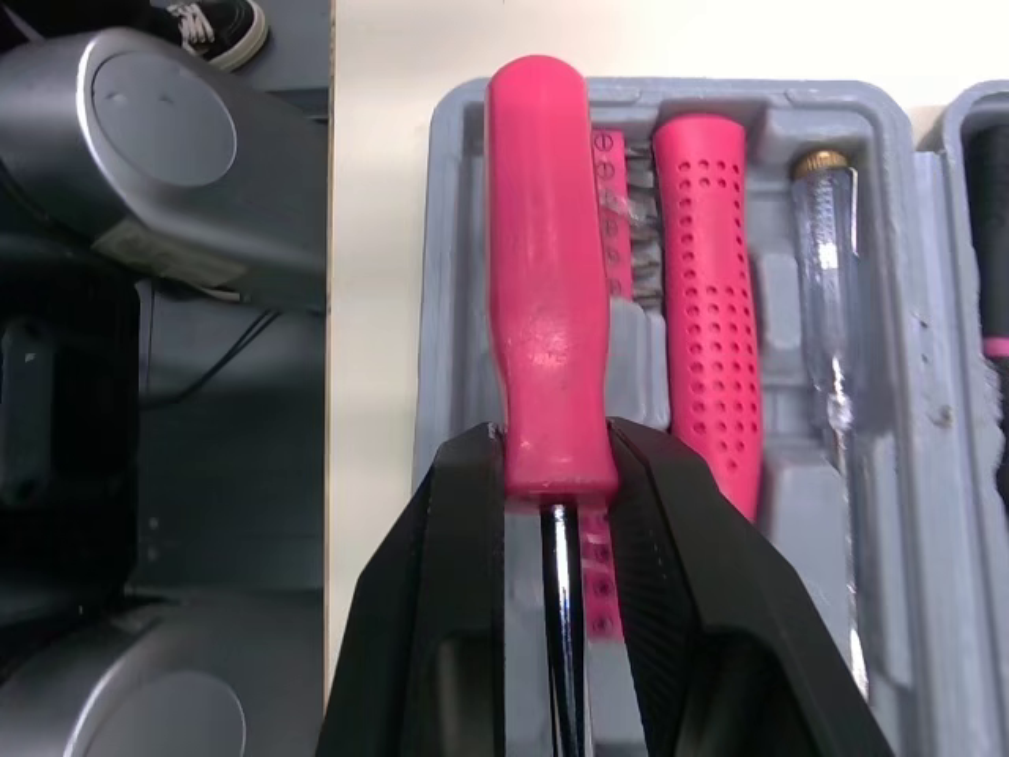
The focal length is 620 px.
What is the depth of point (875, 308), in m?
0.146
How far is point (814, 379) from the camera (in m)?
0.148
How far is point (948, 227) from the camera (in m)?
0.150
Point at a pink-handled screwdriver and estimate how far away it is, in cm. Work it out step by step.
Position in the image: (544, 248)
Edges: (505, 409), (602, 404)
Size in pixels = √((602 − 505)² + (409 − 404)²) = 97 px
True size ≈ 1.4 cm
Distance = focal length × true size ÷ size in pixels = 620 × 1.4 ÷ 97 = 8.9 cm
